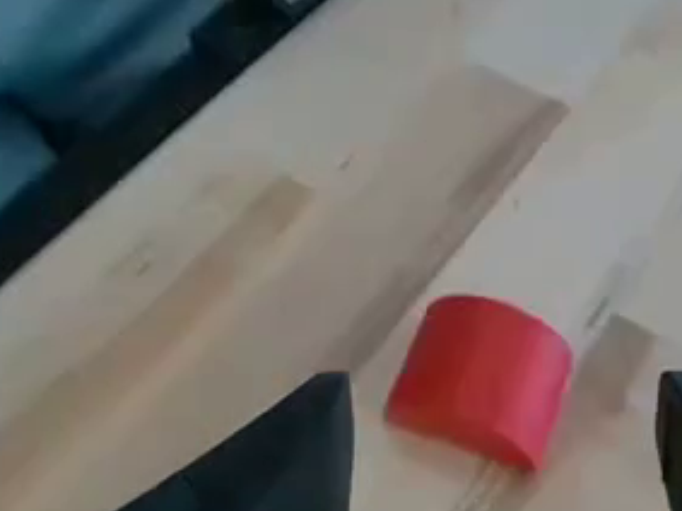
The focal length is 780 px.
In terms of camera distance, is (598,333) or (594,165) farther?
(594,165)

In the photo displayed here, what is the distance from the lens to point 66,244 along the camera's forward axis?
0.232 metres

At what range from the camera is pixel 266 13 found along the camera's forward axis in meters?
0.263

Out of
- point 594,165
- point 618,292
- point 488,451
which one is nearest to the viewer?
point 488,451

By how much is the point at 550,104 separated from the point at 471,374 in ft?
0.344

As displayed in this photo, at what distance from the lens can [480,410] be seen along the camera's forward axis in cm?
17.1

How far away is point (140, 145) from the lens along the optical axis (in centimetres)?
24.9

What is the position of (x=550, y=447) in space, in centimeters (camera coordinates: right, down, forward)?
(5.0, 4.5, 18.1)

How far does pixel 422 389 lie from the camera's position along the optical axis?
0.577 ft

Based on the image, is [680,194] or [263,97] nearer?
[680,194]

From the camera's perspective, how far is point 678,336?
0.627ft

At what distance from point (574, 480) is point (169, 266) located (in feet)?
0.399

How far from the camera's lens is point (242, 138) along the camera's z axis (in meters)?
0.247

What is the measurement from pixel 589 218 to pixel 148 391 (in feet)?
0.413

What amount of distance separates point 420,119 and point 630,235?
0.074 meters

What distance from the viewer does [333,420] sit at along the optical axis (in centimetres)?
9.2

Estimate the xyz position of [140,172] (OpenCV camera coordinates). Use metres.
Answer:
(-0.058, -0.025, 0.244)
